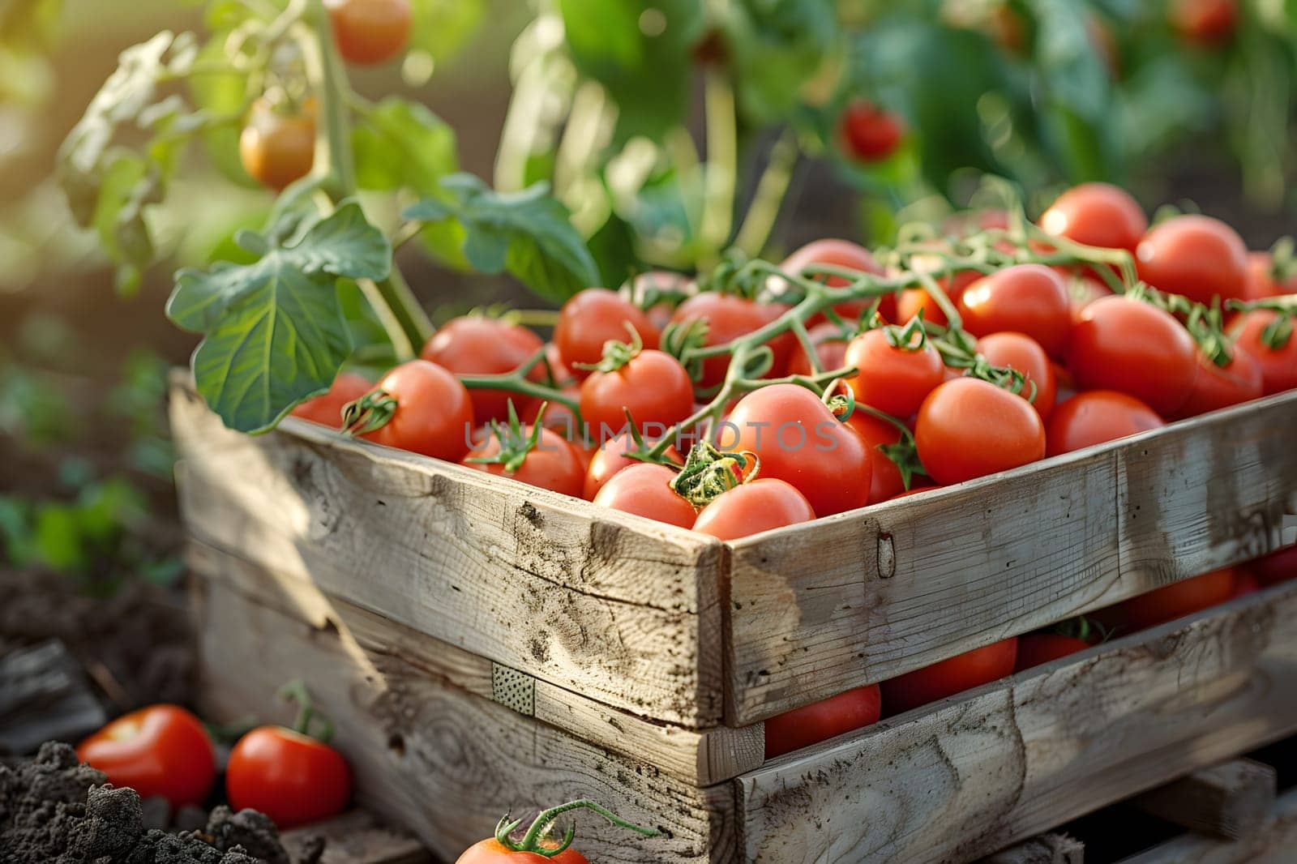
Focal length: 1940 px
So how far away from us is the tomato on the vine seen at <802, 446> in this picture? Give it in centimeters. Looks like 70.6 cm.
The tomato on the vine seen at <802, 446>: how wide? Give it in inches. 2.3 in
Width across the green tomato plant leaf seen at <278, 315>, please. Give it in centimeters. 10.2 cm wide.
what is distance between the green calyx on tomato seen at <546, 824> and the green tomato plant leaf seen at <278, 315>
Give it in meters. The distance is about 0.240 m.
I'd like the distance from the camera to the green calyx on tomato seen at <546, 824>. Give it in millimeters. The green calyx on tomato seen at <546, 824> sits about 708 mm away.
